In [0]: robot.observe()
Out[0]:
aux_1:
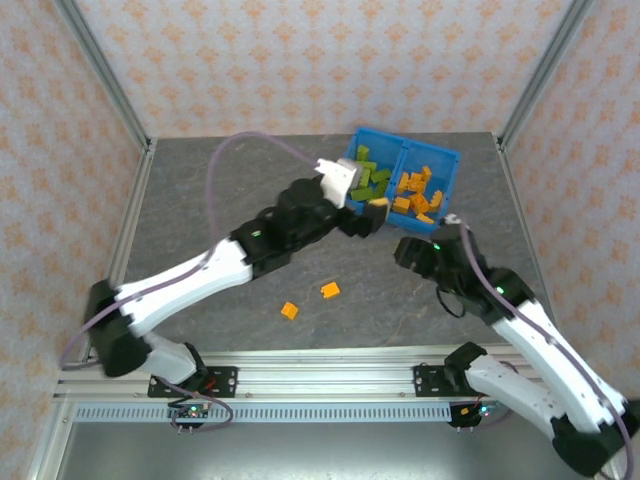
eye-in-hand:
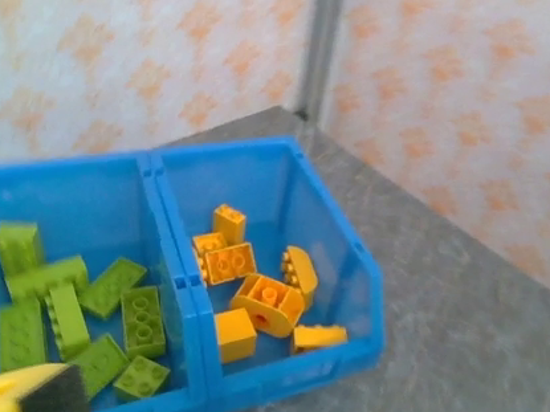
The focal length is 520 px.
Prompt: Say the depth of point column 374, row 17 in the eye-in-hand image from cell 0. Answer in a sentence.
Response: From the lens, point column 374, row 17 in the eye-in-hand image from cell 0 is about 71.2 cm away.

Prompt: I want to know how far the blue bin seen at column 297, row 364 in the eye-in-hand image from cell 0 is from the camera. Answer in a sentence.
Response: The blue bin seen at column 297, row 364 in the eye-in-hand image from cell 0 lies at roughly 41.7 cm from the camera.

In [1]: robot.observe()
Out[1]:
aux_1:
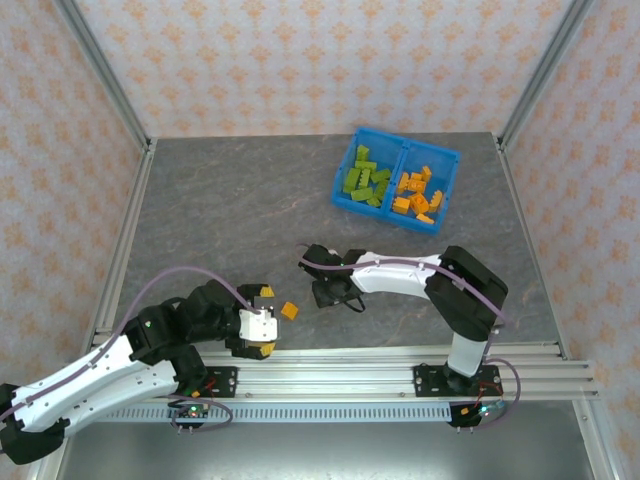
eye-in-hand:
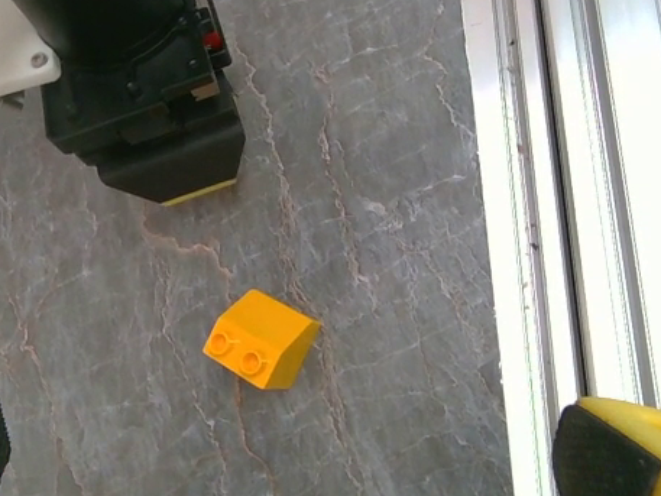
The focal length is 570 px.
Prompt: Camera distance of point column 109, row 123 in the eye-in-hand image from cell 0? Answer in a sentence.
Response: Point column 109, row 123 in the eye-in-hand image from cell 0 has a depth from the camera of 64.7 cm.

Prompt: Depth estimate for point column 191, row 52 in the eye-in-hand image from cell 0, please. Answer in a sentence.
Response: Point column 191, row 52 in the eye-in-hand image from cell 0 lies at roughly 66.6 cm from the camera.

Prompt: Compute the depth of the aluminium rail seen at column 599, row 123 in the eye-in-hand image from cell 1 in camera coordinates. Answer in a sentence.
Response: The aluminium rail seen at column 599, row 123 in the eye-in-hand image from cell 1 appears at a camera distance of 23.3 cm.

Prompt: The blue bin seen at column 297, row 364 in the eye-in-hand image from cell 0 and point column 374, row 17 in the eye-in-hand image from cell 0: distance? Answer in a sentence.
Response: The blue bin seen at column 297, row 364 in the eye-in-hand image from cell 0 and point column 374, row 17 in the eye-in-hand image from cell 0 are 50.3 cm apart.

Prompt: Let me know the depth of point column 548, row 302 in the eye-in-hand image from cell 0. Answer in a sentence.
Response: The picture puts point column 548, row 302 in the eye-in-hand image from cell 0 at a depth of 57.1 cm.

